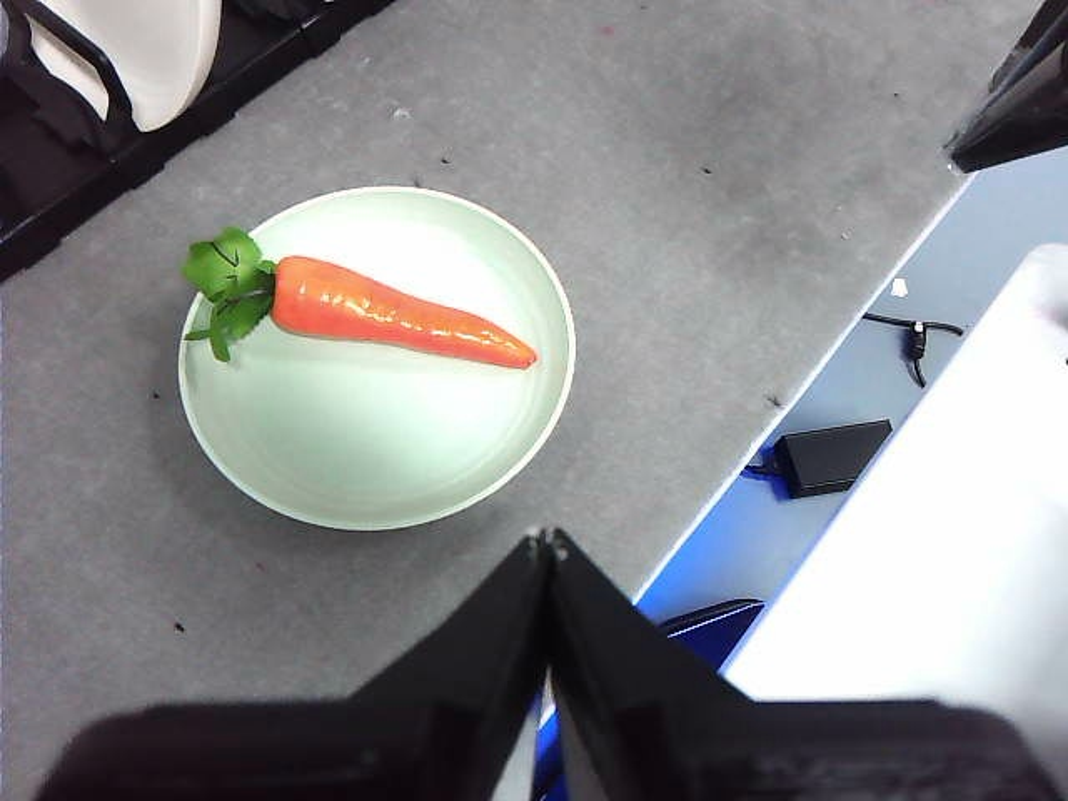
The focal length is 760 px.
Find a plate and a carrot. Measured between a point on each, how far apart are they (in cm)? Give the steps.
Plate: pixel (346, 434), depth ≈ 39.2 cm
Carrot: pixel (321, 299), depth ≈ 37.9 cm
Difference across the image ≈ 6.9 cm
Depth difference = 39.2 - 37.9 = 1.3 cm
Straight-line distance = sqrt(difference across the image^2 + depth difference^2) = sqrt(6.9^2 + 1.3^2) = 7.0 cm
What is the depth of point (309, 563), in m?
0.367
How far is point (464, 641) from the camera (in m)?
0.091
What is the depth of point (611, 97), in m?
0.502
